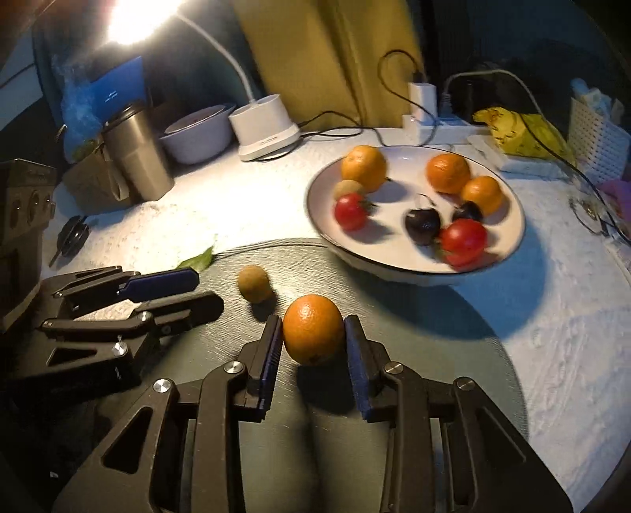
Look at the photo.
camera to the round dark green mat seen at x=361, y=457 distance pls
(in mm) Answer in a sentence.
In camera coordinates, the round dark green mat seen at x=361, y=457 has a depth of 87 millimetres.
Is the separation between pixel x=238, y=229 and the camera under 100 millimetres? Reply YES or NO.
NO
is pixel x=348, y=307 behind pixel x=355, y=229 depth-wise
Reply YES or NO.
NO
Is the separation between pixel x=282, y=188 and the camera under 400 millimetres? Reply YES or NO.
YES
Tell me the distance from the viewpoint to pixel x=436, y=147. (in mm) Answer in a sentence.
The z-distance from the camera to pixel x=436, y=147 is 274 millimetres.
